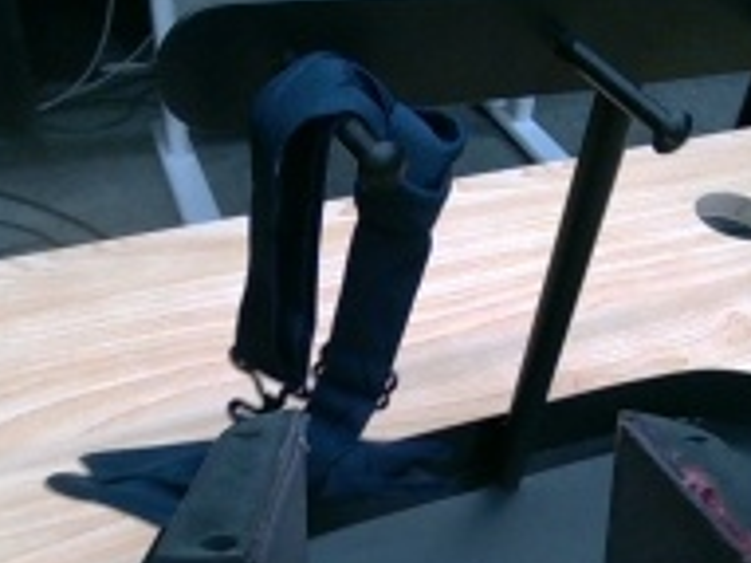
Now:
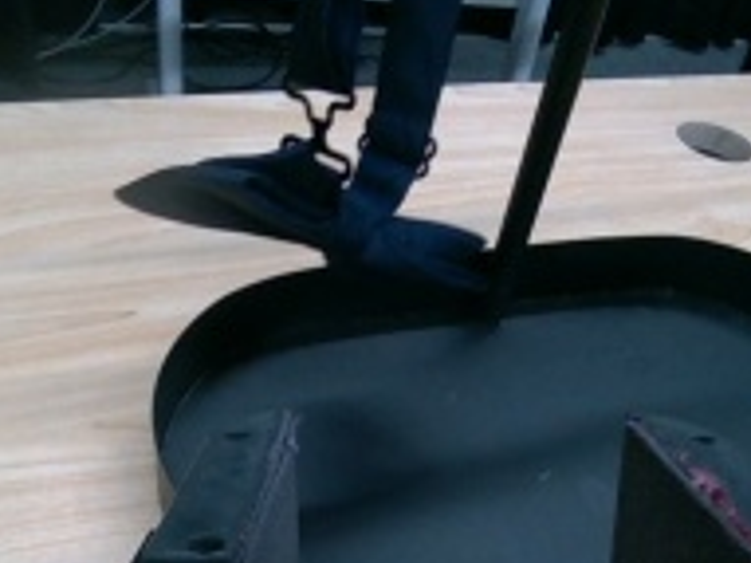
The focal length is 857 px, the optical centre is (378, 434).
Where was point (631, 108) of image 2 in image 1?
[643, 184]
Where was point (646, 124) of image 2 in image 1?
[661, 202]
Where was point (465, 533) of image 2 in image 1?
out of view
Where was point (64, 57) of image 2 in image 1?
[69, 104]
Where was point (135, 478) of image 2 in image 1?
out of view
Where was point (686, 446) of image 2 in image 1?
on the gripper
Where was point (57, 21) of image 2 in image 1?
[58, 69]
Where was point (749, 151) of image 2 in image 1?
out of view
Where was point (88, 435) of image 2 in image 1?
out of view
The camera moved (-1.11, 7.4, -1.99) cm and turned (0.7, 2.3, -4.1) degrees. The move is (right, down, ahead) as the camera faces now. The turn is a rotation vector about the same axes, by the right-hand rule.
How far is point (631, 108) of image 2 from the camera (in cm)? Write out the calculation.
Match in image 1: (643, 184)
Lens distortion: small
Corrected for the turn = (643, 184) rotated by (-0.7, -2.3, 4.1) degrees = (621, 216)
Shift in y = 216 - 108 = 108 px
Pixels from centre = 216 - 434 = -218 px
Depth = (focal length · move down - pixels from centre · move ahead) / shift = (857 · 7.4 - (-218) · (-1.99)) / 108 = (6341.8 - 433.82) / 108 = 5907.98 / 108 = 54.7 cm
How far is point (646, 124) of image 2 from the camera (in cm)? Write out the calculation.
Match in image 1: (661, 202)
Lens distortion: small
Corrected for the turn = (661, 202) rotated by (-0.7, -2.3, 4.1) degrees = (638, 235)
Shift in y = 235 - 124 = 111 px
Pixels from centre = 235 - 434 = -199 px
Depth = (focal length · move down - pixels from centre · move ahead) / shift = (857 · 7.4 - (-199) · (-1.99)) / 111 = (6341.8 - 396.01) / 111 = 5945.79 / 111 = 53.6 cm
